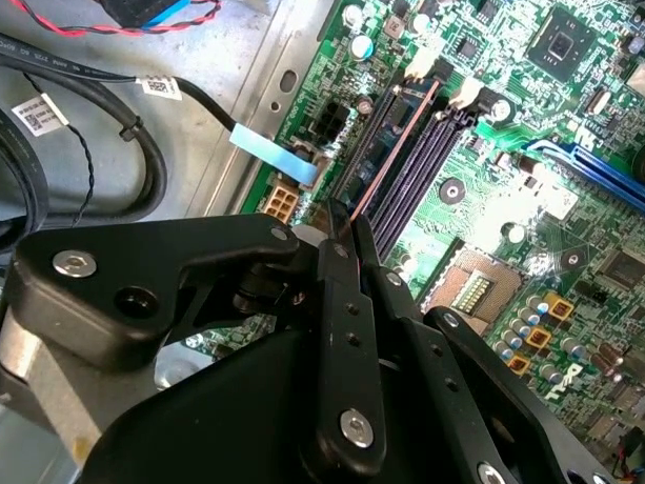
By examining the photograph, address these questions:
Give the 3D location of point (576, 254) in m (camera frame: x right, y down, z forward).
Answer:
(0.125, 0.006, 0.203)

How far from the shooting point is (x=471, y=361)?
0.100 metres

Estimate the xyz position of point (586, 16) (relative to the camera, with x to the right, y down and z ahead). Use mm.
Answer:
(106, -91, 165)

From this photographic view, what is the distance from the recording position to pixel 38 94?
0.161 metres

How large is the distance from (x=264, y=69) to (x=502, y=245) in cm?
13.5

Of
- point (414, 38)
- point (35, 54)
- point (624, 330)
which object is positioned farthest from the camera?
point (624, 330)

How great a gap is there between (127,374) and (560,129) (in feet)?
0.625

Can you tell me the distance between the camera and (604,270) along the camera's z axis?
20.7 centimetres

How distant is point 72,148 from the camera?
0.176 metres

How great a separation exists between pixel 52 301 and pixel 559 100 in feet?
0.639

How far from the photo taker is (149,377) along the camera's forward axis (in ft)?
0.225

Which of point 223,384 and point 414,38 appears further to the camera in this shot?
point 414,38

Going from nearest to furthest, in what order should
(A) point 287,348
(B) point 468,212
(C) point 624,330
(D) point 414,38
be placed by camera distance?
(A) point 287,348, (D) point 414,38, (B) point 468,212, (C) point 624,330

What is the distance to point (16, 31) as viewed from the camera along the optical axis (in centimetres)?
15.5

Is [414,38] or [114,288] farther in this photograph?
[414,38]

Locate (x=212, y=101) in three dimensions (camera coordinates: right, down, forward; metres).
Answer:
(-0.043, -0.055, 0.162)

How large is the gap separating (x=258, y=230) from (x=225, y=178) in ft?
0.286

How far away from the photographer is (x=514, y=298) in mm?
206

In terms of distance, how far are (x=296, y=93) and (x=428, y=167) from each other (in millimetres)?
63

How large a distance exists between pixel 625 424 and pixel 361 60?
0.251 metres

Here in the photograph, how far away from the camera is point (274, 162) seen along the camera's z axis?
15.7 centimetres

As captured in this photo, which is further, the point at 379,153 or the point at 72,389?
the point at 379,153

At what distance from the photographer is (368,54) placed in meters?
0.157
